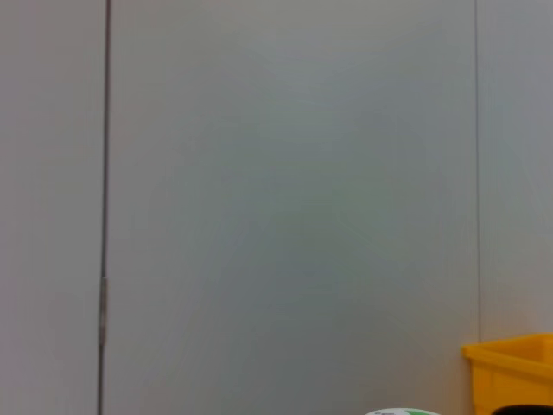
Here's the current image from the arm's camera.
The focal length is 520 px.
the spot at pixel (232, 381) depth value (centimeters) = 41
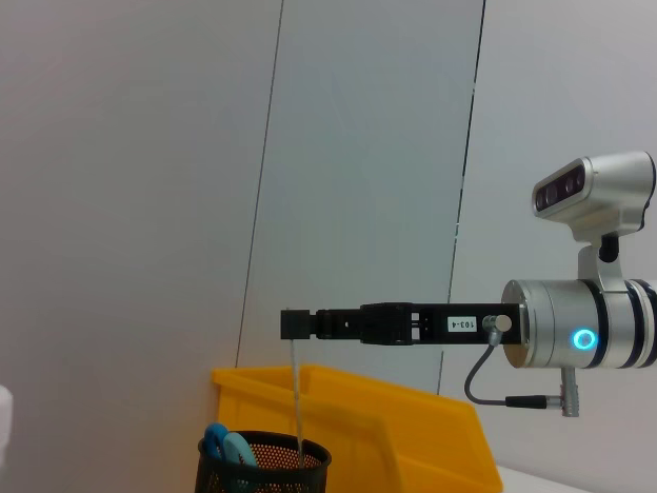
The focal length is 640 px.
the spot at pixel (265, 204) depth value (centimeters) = 60
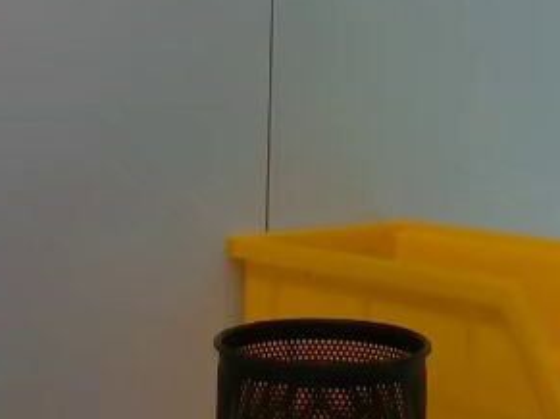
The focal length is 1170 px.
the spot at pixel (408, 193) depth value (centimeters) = 73
